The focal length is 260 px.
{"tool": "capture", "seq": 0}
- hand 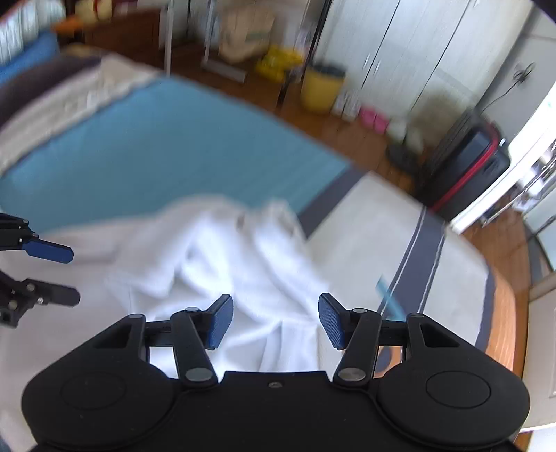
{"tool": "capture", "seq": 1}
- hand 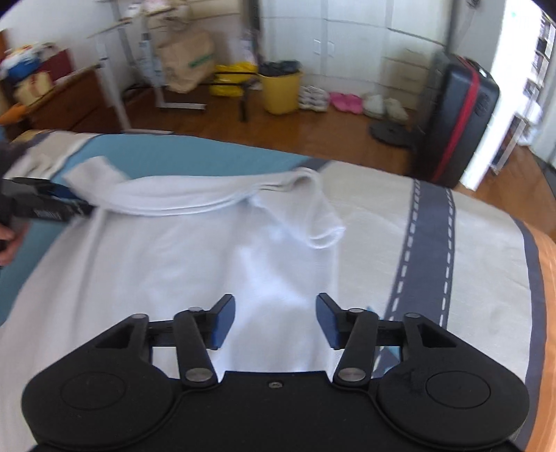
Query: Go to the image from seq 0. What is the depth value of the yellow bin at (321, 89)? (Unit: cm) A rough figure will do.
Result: 117 cm
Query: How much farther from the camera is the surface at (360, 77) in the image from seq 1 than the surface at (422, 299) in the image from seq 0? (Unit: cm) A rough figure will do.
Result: 93 cm
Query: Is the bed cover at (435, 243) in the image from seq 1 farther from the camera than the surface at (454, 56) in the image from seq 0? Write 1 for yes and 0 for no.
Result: 0
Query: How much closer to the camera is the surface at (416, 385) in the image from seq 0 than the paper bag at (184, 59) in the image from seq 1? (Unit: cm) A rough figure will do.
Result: 104 cm
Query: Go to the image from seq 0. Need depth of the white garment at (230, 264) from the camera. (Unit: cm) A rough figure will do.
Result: 23 cm
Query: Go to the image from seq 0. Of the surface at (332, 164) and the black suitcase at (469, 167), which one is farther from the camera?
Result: The black suitcase at (469, 167)
